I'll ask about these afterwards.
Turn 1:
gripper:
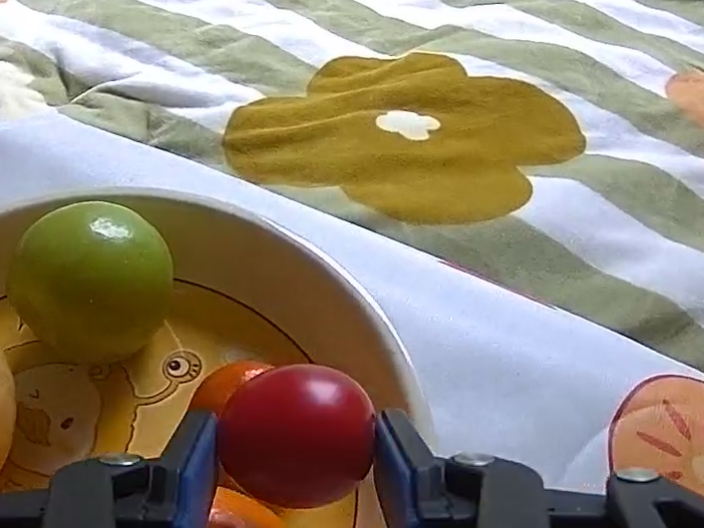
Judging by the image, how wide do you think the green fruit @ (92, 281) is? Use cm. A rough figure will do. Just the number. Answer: 5
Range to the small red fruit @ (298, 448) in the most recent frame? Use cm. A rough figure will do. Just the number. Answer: 13
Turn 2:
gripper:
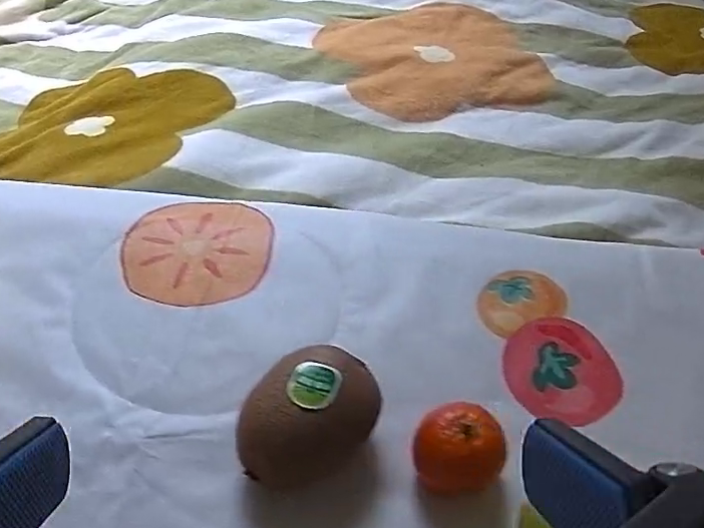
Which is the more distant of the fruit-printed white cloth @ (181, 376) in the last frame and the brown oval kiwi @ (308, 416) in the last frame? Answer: fruit-printed white cloth
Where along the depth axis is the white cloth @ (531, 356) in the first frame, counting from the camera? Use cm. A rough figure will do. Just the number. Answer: 26
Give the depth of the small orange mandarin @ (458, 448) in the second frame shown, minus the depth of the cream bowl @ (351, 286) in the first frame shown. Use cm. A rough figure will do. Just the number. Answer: 4
